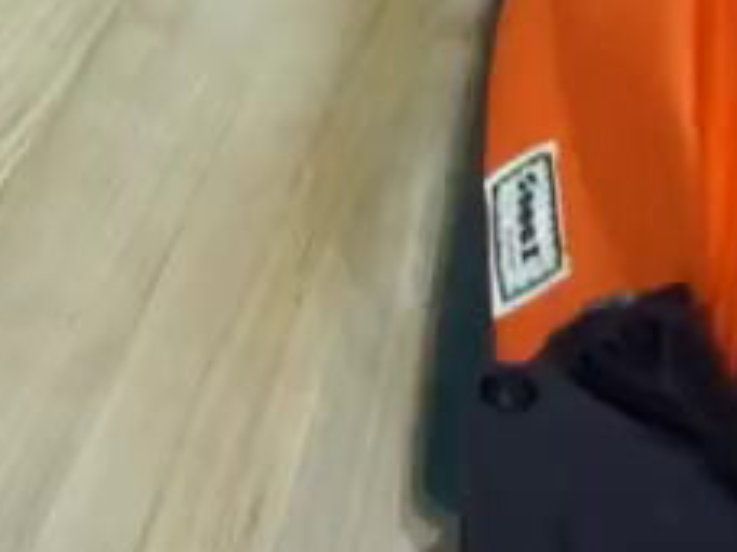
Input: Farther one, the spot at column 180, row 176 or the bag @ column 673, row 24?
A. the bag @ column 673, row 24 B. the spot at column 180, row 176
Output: B
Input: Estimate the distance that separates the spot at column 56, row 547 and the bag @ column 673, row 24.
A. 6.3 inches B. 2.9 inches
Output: A
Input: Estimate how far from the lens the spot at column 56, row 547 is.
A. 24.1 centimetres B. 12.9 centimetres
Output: A
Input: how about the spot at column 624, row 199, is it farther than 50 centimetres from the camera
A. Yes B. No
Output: B
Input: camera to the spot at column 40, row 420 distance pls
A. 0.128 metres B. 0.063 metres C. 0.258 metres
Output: C
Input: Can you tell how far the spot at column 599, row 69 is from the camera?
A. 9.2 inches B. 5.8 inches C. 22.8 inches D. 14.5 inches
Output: A
